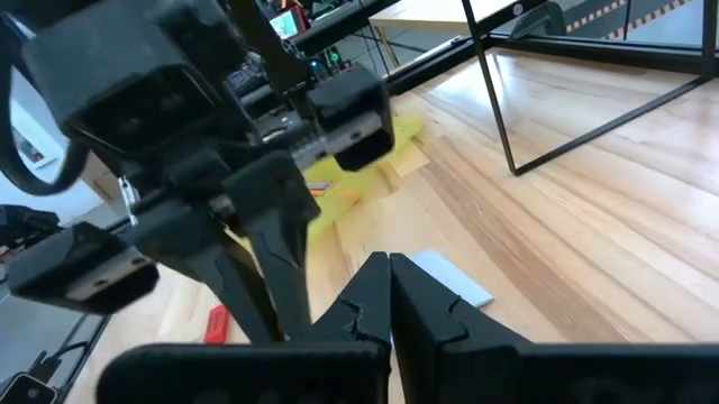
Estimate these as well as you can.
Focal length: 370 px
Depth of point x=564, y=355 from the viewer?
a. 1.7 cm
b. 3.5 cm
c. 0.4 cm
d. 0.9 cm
b.
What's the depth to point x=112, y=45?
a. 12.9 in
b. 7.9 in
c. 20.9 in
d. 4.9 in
d.
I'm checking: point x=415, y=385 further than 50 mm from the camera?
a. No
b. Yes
b.
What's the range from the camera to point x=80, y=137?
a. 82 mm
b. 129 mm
b.
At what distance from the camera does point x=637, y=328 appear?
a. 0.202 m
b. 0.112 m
a.
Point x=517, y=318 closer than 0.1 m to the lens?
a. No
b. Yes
a.
